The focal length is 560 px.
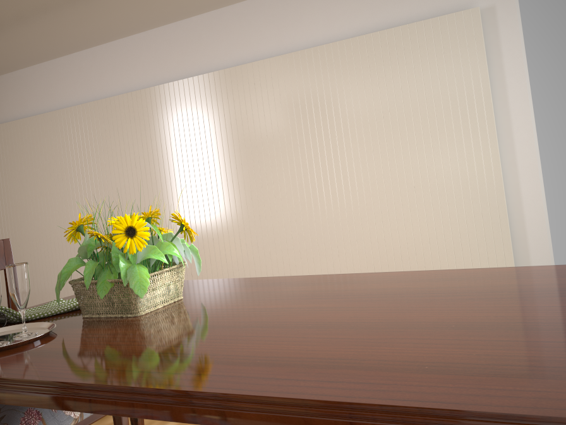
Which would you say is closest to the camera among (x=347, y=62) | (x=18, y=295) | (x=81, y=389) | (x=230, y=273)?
(x=81, y=389)

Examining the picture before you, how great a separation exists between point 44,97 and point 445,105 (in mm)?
3840

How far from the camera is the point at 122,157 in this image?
490cm

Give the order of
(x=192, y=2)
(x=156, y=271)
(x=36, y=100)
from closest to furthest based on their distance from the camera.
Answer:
(x=156, y=271) → (x=192, y=2) → (x=36, y=100)

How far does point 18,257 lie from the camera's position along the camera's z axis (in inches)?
222

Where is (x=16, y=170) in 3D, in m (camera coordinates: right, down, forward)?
(-2.65, -0.42, 5.55)

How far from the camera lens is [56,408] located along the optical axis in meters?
0.84

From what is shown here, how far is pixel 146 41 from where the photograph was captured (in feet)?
15.5

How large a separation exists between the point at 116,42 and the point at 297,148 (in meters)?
2.05

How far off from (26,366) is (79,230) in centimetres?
42

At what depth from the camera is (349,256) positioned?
4.01m

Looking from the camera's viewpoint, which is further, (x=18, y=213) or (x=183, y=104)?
(x=18, y=213)

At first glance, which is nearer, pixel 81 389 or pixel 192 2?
pixel 81 389

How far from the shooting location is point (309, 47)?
405 centimetres

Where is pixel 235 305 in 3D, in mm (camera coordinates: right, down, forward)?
(-99, 195, 1194)

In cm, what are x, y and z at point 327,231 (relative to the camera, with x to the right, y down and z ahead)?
(32, 14, 407)

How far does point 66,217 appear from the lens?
17.3 ft

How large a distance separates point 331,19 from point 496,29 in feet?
3.75

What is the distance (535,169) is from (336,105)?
4.51 feet

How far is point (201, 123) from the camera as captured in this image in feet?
14.7

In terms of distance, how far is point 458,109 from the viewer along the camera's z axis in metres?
3.55

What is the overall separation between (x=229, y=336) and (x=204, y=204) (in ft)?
11.9

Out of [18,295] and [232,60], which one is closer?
[18,295]
